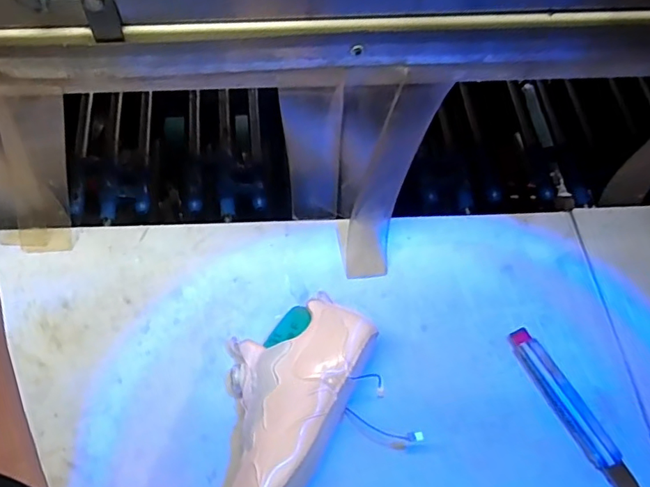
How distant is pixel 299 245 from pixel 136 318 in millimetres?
179

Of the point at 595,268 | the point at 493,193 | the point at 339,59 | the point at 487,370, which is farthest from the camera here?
the point at 493,193

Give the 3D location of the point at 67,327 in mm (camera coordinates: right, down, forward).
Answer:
(-248, 81, 463)

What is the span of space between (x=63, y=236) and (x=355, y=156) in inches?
12.21

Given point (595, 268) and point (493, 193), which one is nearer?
point (595, 268)

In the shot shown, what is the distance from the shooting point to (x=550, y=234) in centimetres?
57.6

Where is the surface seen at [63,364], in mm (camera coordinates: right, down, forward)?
(-246, 114, 450)

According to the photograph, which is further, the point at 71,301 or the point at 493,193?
the point at 493,193

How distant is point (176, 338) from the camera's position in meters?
0.474

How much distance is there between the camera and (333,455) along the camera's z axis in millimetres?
448

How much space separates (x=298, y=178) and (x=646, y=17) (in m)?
0.290

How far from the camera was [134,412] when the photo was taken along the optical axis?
1.446 ft

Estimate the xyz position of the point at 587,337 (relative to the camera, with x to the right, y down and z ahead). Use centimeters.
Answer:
(24.9, 9.1, 53.4)

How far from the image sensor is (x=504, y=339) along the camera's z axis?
1.695 ft

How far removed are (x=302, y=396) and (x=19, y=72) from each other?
31.3 cm

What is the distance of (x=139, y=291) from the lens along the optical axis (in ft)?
1.603

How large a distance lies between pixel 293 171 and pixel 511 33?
0.223 m

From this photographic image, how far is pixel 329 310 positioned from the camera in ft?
1.475

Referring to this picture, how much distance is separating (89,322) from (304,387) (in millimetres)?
224

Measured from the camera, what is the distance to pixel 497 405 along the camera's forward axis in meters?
0.492

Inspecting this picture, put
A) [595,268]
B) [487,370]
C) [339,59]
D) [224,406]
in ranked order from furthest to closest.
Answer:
[595,268] → [487,370] → [224,406] → [339,59]

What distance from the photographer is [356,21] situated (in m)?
0.336

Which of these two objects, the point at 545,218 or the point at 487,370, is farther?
the point at 545,218
